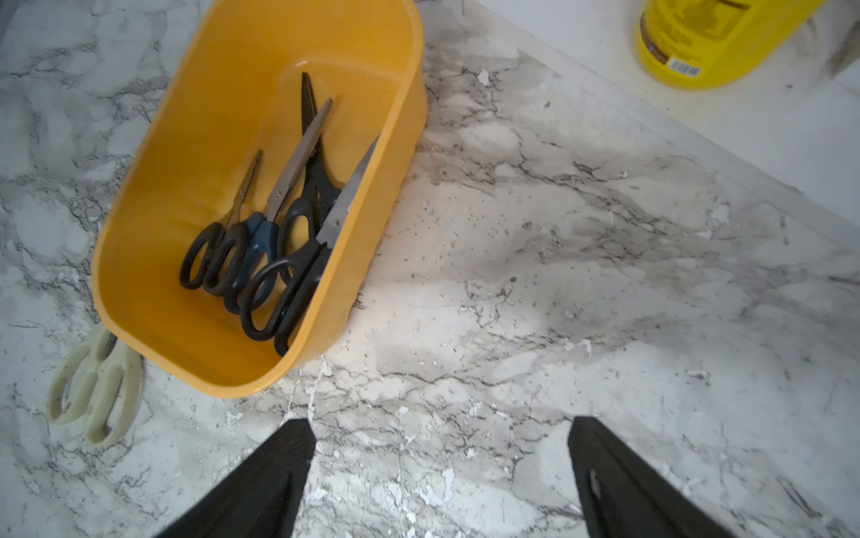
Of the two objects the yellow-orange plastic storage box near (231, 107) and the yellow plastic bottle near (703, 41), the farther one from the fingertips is the yellow-orange plastic storage box.
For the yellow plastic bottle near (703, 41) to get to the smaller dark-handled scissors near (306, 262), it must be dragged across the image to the left.
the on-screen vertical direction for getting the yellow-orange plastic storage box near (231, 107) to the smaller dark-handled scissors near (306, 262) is down
